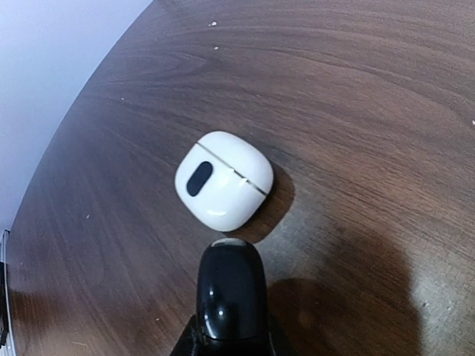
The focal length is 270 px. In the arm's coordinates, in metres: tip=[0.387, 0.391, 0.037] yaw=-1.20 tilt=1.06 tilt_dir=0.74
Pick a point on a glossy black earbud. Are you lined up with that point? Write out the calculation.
Glossy black earbud: pixel (232, 300)
Spot straight below the gripper: (232, 328)
Error right in the image ≈ 0.014 m
Error up in the image ≈ 0.008 m
Image right, in the arm's axes = (cos(yaw), sin(yaw)) = (cos(-1.20), sin(-1.20)) = (0.362, -0.932)
Image up, in the arm's axes = (-sin(yaw), cos(yaw)) = (0.932, 0.362)
Move = error right · image right + error up · image up = 0.014 · (0.362, -0.932) + 0.008 · (0.932, 0.362) = (0.013, -0.010) m
Target = tip + move = (0.387, 0.391) + (0.013, -0.010) = (0.400, 0.381) m
Length of the move = √(0.013² + (-0.010)²) = 0.016 m
Lined up (within 0.02 m)? 0.016 < 0.02, so yes
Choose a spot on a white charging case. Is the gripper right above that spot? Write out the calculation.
White charging case: pixel (223, 180)
Spot straight below the gripper: (232, 328)
Error right in the image ≈ 0.000 m
Error up in the image ≈ 0.063 m
Image right, in the arm's axes = (cos(yaw), sin(yaw)) = (cos(-1.20), sin(-1.20)) = (0.362, -0.932)
Image up, in the arm's axes = (-sin(yaw), cos(yaw)) = (0.932, 0.362)
Move = error right · image right + error up · image up = 0.000 · (0.362, -0.932) + 0.063 · (0.932, 0.362) = (0.059, 0.023) m
Target = tip + move = (0.387, 0.391) + (0.059, 0.023) = (0.446, 0.414) m
Length of the move = √(0.059² + 0.023²) = 0.063 m
Lined up (within 0.02 m)? 0.063 ≥ 0.02, so no
